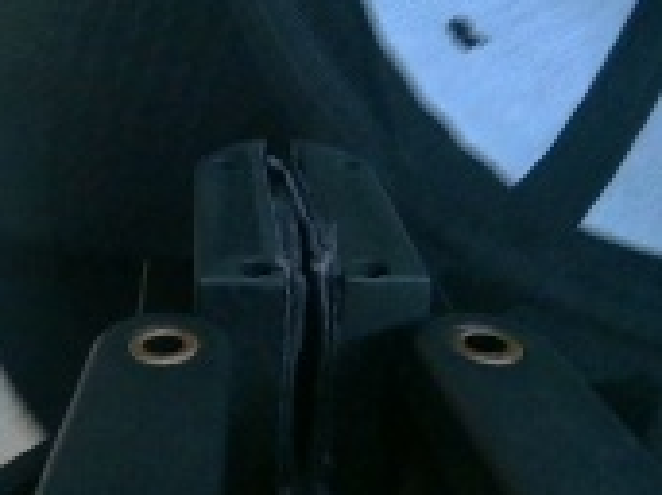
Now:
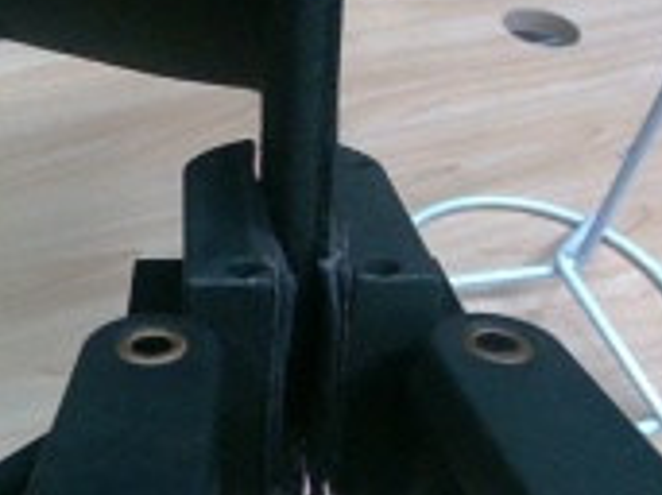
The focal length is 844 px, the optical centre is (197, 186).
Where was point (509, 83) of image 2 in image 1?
out of view
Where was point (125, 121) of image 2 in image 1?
out of view
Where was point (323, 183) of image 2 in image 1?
on the gripper
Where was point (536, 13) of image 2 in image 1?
out of view
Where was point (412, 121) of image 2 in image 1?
out of view
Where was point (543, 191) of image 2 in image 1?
out of view
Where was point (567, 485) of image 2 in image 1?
on the gripper
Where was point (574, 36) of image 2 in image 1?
out of view
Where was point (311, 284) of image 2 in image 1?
on the gripper
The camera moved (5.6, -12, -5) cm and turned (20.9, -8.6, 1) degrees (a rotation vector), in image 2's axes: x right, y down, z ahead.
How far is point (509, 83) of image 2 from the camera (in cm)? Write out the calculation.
Same point in image 1: out of view, so can't triangulate
Estimated depth ≈ 49.7 cm
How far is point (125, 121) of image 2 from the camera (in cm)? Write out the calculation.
Same point in image 1: out of view, so can't triangulate
Estimated depth ≈ 45.0 cm
